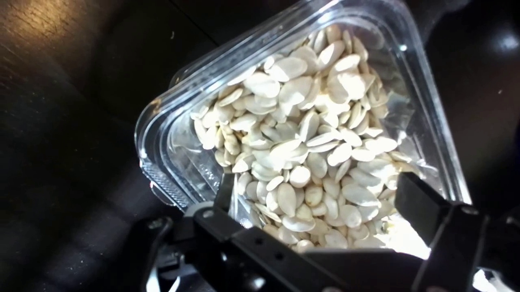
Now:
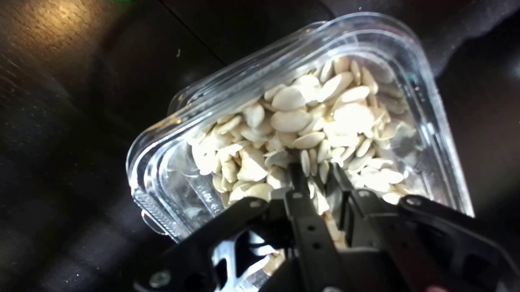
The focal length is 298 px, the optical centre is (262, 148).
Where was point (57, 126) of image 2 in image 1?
[56, 112]
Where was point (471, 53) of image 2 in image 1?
[451, 28]
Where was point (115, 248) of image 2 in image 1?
[117, 233]
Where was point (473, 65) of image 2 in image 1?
[453, 39]
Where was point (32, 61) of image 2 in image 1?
[29, 47]
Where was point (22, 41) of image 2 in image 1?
[18, 27]
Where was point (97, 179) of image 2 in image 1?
[97, 163]
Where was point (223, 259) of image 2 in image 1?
moved
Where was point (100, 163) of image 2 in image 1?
[100, 147]
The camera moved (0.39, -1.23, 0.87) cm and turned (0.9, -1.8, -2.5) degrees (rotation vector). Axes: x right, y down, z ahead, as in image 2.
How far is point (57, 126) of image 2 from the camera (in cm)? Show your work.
Match in image 1: (56, 112)
Lens distortion: small
Corrected for the turn = (56, 112) rotated by (-0.9, 1.8, 2.5) degrees = (72, 109)
Disparity in y = 109 - 126 = -17 px
Pixels from centre = 109 - 148 = -39 px
Depth = (focal length · move down - pixels from centre · move ahead) / disparity = (298 · (-1.23) - (-39) · 0.87) / (-17) = (-366.54 - (-33.93)) / (-17) = -332.61 / (-17) = 19.6 cm
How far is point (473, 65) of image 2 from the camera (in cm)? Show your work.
Match in image 1: (453, 39)
Lens distortion: small
Corrected for the turn = (453, 39) rotated by (-0.9, 1.8, 2.5) degrees = (470, 51)
Disparity in y = 51 - 65 = -14 px
Pixels from centre = 51 - 148 = -97 px
Depth = (focal length · move down - pixels from centre · move ahead) / disparity = (298 · (-1.23) - (-97) · 0.87) / (-14) = (-366.54 - (-84.39)) / (-14) = -282.15 / (-14) = 20.2 cm
